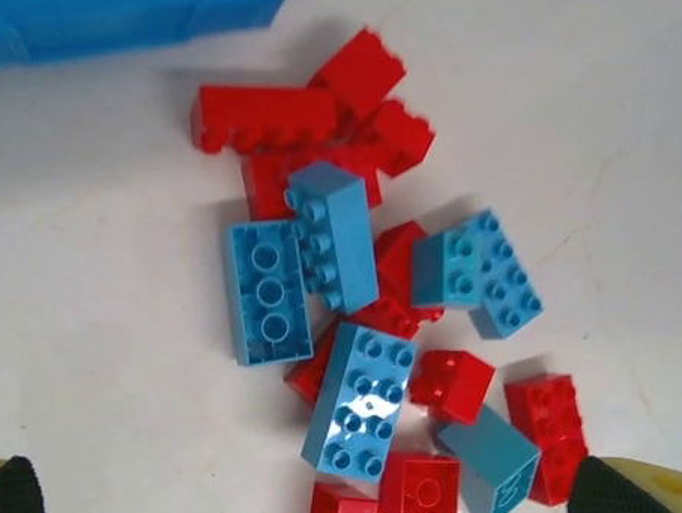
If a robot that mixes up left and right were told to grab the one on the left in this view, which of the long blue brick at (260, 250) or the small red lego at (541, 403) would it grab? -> The small red lego
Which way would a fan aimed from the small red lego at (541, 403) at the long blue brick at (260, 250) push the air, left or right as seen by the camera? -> Left
